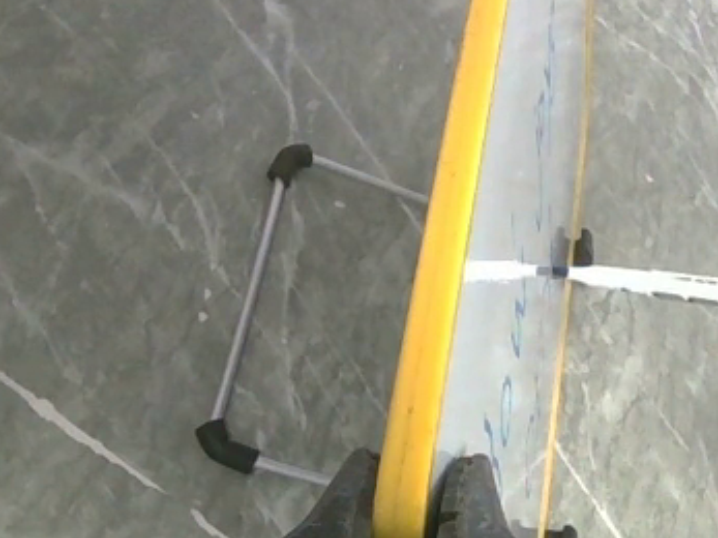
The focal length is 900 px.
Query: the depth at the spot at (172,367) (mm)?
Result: I'd say 354 mm.
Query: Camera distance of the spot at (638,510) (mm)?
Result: Roughly 428 mm from the viewpoint.
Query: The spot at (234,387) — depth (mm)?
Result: That's 361 mm.
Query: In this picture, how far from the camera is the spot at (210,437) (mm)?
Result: It's about 344 mm away.
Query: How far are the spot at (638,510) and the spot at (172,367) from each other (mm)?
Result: I'd say 239 mm.
